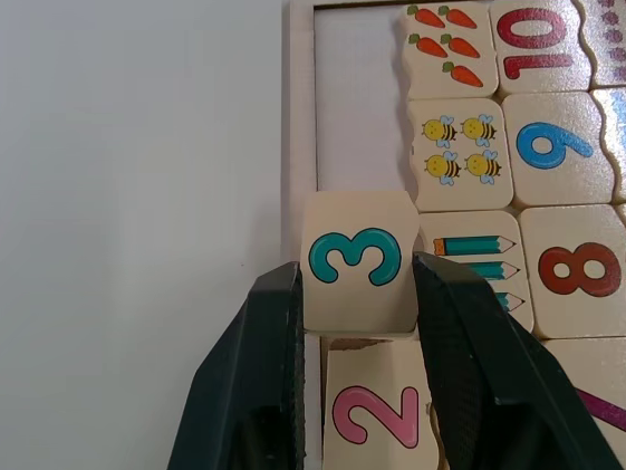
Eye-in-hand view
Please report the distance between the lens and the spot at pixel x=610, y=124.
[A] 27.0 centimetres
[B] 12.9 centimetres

[B]

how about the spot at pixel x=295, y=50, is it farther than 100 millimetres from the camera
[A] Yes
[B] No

[A]

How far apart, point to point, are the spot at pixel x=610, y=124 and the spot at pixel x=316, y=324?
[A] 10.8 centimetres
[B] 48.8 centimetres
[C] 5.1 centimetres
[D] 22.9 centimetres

[A]

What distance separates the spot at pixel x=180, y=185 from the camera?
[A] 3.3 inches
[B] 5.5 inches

[B]

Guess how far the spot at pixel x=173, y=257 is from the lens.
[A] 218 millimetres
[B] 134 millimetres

[B]

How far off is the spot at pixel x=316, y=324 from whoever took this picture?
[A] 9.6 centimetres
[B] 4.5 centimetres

[A]

